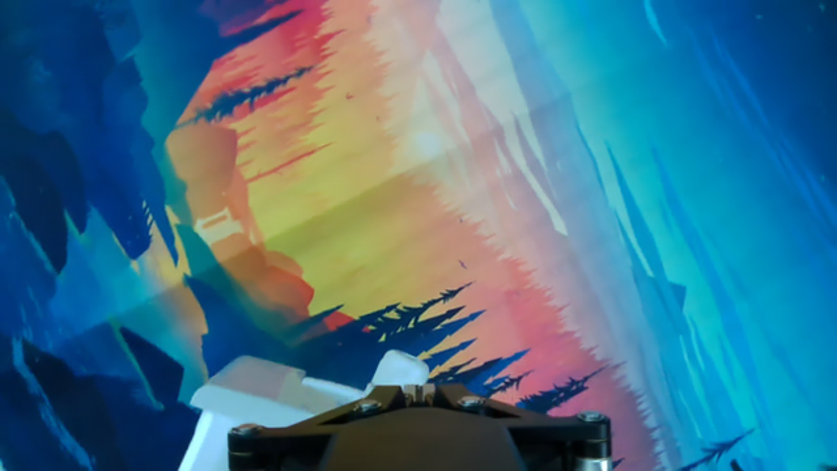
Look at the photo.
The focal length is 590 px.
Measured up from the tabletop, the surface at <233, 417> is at nineteen centimetres.
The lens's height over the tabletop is forty-six centimetres.
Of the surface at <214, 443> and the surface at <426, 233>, the surface at <214, 443> is higher.
